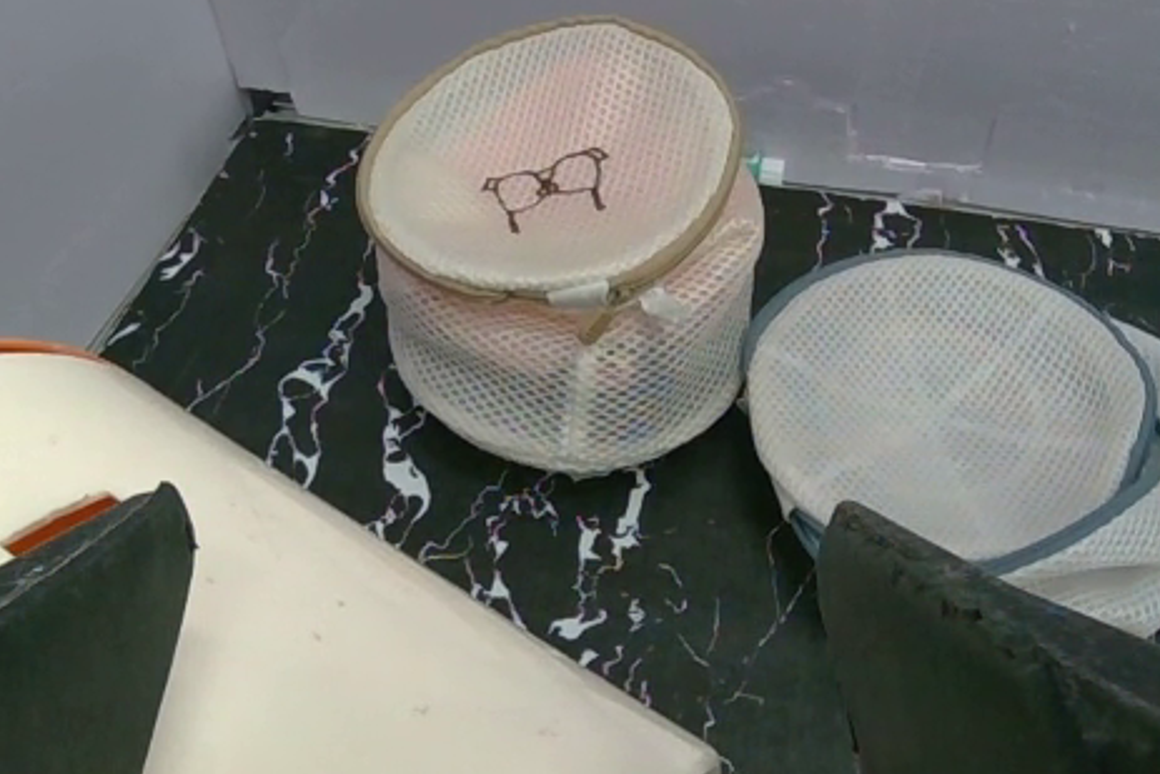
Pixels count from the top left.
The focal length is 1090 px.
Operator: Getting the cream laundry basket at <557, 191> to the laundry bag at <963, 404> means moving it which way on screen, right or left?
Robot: right
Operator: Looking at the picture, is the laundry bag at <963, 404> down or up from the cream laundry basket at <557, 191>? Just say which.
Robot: down
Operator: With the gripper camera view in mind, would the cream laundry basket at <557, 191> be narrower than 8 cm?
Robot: no
